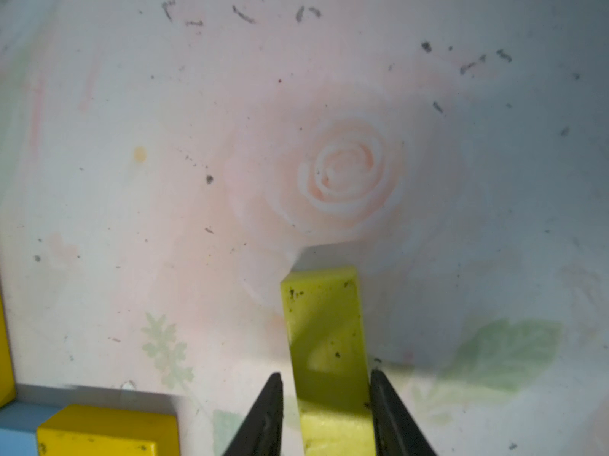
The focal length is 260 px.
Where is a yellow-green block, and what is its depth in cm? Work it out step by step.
Pixel: (323, 316)
Opposite edges: (293, 368), (366, 360)
Size in pixels = √((366 − 293)² + (368 − 360)²) = 73 px
True size ≈ 2.5 cm
Depth = focal length × true size ÷ size in pixels = 260 × 2.5 ÷ 73 = 8.9 cm
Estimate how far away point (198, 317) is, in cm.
11.6
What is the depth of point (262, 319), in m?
0.113
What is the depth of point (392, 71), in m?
0.095
